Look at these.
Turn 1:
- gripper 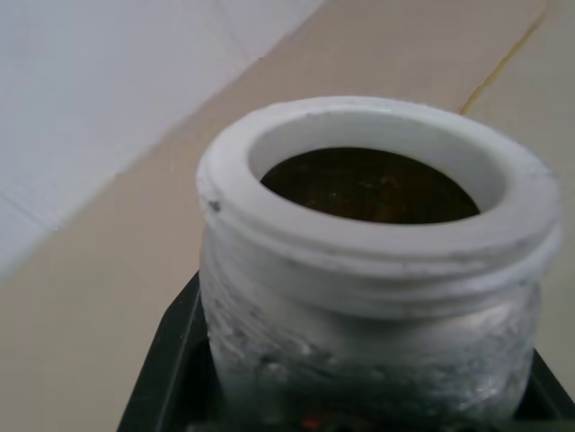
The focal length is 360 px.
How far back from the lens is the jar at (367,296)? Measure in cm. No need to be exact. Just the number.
6

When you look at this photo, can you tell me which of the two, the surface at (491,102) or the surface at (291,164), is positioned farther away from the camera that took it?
surface at (491,102)

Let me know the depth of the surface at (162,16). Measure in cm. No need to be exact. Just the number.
47

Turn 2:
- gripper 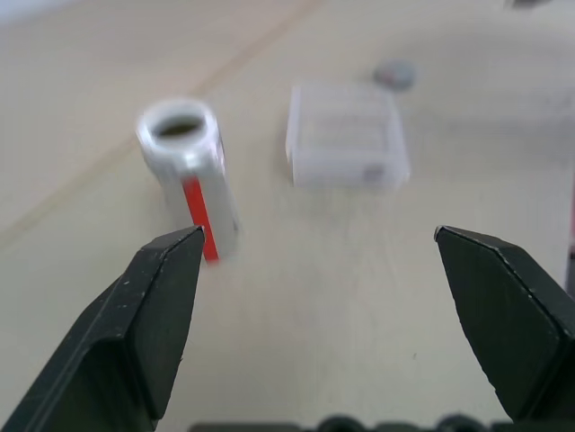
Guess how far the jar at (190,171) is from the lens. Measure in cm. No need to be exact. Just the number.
19

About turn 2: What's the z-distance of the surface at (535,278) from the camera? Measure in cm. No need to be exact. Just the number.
7

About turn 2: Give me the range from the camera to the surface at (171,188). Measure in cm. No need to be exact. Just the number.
20

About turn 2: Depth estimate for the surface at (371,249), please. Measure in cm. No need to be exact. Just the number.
28

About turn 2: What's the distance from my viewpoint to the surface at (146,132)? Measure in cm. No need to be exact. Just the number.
20

